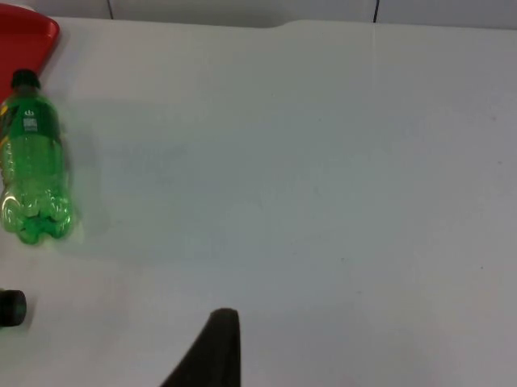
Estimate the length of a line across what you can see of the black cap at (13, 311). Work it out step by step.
Actual size ~ 2.8 cm
Opposite edges: (13, 290), (13, 326)
Size in the image = 326 - 290 = 36 px
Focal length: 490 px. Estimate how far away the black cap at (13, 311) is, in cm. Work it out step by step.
Depth = focal length * actual size / size in the image = 490 * 2.8 / 36 = 38.1 cm
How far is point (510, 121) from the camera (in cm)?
58.7
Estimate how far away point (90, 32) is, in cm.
71.3
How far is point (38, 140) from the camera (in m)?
0.489
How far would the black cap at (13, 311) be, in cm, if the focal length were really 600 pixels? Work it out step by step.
Depth = focal length * actual size / size in the image = 600 * 2.8 / 36 = 46.7 cm
